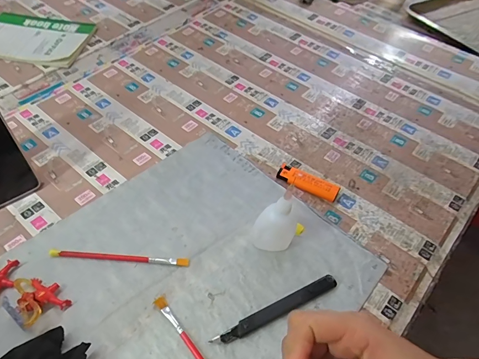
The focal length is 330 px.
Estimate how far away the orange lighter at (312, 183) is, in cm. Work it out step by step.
Opposite edges: (278, 170), (338, 195)
True size parallel to the image plane ≈ 8.6 cm
Size in pixels = √((338 - 278)² + (195 - 170)²) = 65 px
Depth = focal length × true size / size in pixels = 330 × 8.6 / 65 = 43.7 cm
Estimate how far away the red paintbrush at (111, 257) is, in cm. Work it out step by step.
Opposite edges: (49, 253), (189, 263)
True size parallel to the image plane ≈ 15.8 cm
Size in pixels = √((189 - 49)² + (263 - 253)²) = 140 px
Depth = focal length × true size / size in pixels = 330 × 15.8 / 140 = 37.2 cm
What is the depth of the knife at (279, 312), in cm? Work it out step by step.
Opposite edges: (213, 342), (334, 279)
True size parallel to the image plane ≈ 14.0 cm
Size in pixels = √((334 - 213)² + (342 - 279)²) = 136 px
Depth = focal length × true size / size in pixels = 330 × 14.0 / 136 = 34.0 cm
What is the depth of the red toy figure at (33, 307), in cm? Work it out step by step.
Opposite edges: (6, 311), (59, 285)
True size parallel to the image plane ≈ 5.9 cm
Size in pixels = √((59 - 6)² + (311 - 285)²) = 59 px
Depth = focal length × true size / size in pixels = 330 × 5.9 / 59 = 33.0 cm
